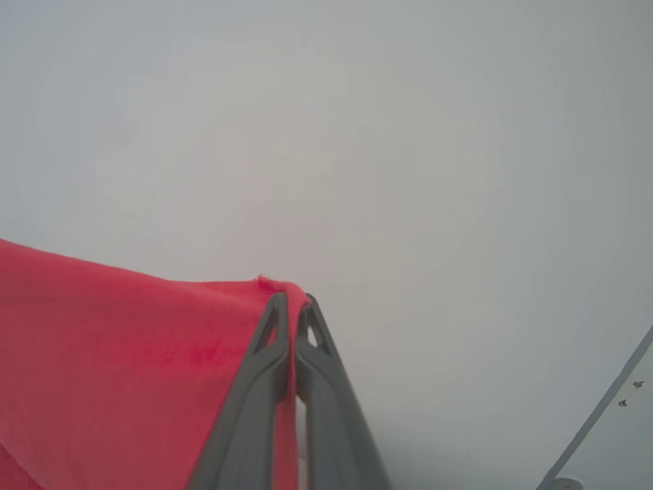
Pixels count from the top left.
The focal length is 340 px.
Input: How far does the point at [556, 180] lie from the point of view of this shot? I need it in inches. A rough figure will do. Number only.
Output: 16
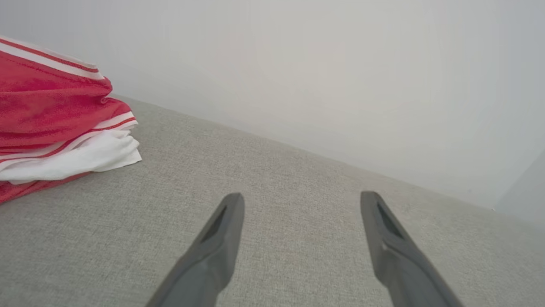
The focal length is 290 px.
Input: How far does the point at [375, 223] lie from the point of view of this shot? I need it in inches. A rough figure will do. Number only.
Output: 3
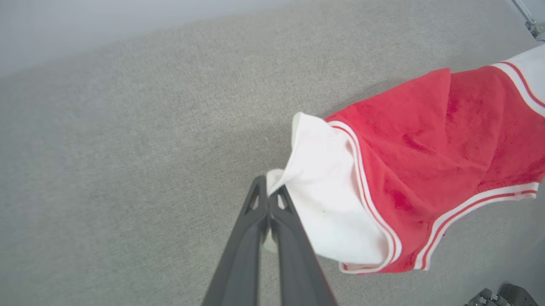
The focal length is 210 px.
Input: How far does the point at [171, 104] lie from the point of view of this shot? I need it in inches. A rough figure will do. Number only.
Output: 10
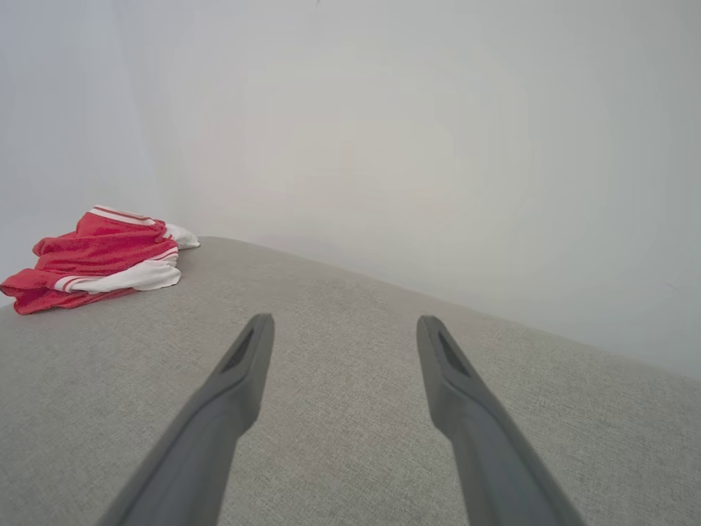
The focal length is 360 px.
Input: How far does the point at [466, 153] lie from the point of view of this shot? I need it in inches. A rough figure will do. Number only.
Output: 20
